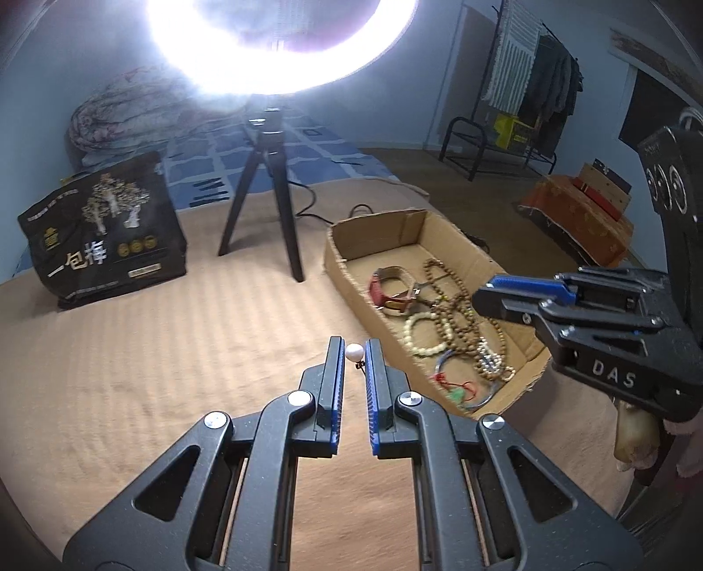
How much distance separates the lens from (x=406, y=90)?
1.535 metres

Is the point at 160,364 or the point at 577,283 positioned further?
the point at 160,364

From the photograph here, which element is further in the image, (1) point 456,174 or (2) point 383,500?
(1) point 456,174

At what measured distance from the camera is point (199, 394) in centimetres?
20.6

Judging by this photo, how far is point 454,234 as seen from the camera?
348mm

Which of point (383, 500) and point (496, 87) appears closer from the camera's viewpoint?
point (383, 500)

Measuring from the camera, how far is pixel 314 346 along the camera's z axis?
26.6 cm

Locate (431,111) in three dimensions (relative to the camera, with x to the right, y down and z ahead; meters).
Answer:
(0.603, -1.265, 1.732)

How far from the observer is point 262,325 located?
27.4 centimetres

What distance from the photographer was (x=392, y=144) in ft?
5.979

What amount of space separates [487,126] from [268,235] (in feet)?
6.313

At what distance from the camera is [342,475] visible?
17.9 centimetres

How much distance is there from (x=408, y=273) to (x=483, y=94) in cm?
178.0

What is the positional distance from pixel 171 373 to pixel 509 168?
282.7cm

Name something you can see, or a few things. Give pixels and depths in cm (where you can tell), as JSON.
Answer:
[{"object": "black printed bag", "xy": [106, 229]}, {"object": "red strap watch", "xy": [391, 290]}, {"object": "small white pearl earring", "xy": [354, 352], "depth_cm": 11.8}, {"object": "black tripod", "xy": [284, 197], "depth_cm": 29.1}, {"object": "cardboard box", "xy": [338, 259], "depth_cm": 27.0}, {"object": "pale bead bracelet", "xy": [424, 336]}]

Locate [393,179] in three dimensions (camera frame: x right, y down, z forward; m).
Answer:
(0.100, -0.237, 0.623)

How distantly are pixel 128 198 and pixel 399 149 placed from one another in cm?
193.8

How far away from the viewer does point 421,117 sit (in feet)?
5.726
